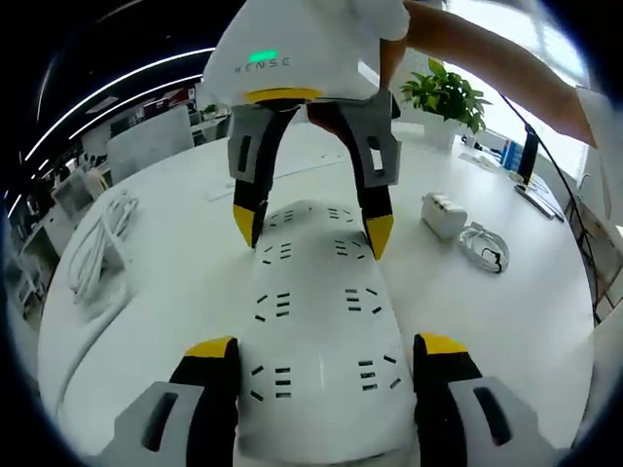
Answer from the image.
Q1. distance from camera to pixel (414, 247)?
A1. The distance from the camera to pixel (414, 247) is 7.6 inches.

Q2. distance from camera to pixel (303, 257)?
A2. The distance from the camera to pixel (303, 257) is 5.5 inches.

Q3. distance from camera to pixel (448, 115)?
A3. The distance from the camera to pixel (448, 115) is 20.3 inches.

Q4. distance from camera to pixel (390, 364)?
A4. The distance from the camera to pixel (390, 364) is 3.4 inches.

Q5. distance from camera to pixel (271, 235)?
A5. The distance from the camera to pixel (271, 235) is 6.5 inches.

